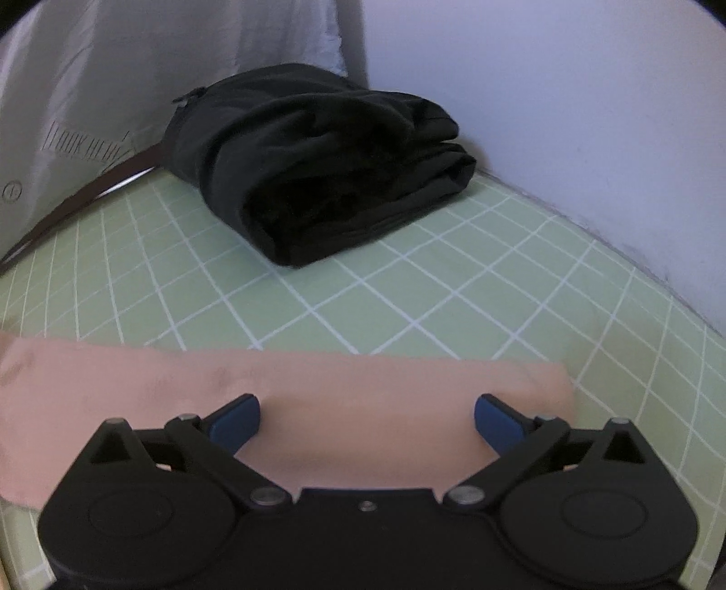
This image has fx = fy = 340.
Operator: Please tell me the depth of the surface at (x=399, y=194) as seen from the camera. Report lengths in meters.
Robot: 0.261 meters
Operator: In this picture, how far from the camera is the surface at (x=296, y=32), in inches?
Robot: 12.9 inches
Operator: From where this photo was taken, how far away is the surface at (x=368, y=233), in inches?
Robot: 9.5 inches
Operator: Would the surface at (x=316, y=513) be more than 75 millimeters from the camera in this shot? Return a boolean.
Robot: False
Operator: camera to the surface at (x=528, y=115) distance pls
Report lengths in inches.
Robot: 10.3 inches
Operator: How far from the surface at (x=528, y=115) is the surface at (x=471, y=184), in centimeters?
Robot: 9.6 centimeters
